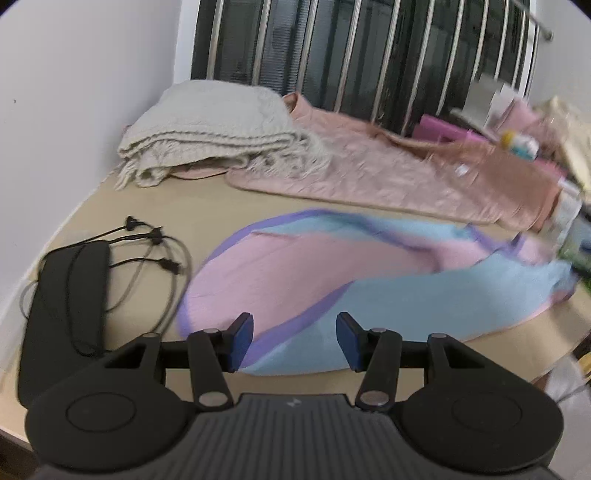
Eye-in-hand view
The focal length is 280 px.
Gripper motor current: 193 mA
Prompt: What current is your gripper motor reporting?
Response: 193 mA

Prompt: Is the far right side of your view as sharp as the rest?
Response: No, the items on the far right look blurry.

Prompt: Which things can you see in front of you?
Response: I can see a folded cream blanket, several pink and blue cloths, a black rectangular object with cables, a cluttered pile on the right, and metal bars at the back.

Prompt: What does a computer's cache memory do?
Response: It keeps frequently used data close to the processor so it can be reached quickly.

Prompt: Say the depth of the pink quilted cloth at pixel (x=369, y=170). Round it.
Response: 52cm

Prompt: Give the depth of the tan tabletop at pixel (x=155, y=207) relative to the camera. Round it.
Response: 31cm

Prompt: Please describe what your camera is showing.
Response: A black gripper faces a tan tabletop with a multicoloured cloth spread on it, other fabrics behind, a black object with cables on the left, and a barred window at the back.

